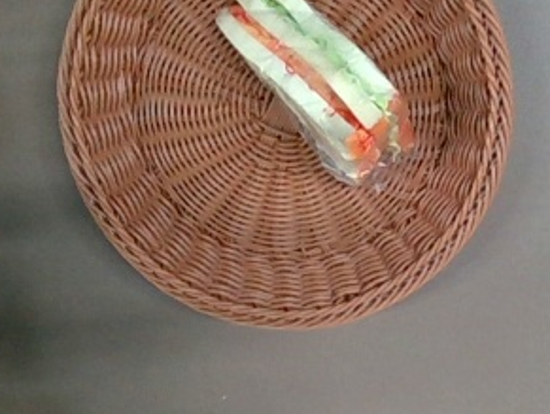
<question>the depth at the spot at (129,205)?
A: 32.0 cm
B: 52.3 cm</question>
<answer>B</answer>
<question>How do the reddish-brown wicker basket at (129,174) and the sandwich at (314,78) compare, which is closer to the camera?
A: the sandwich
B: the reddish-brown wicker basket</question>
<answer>A</answer>
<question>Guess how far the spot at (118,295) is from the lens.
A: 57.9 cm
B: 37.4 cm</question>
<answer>A</answer>
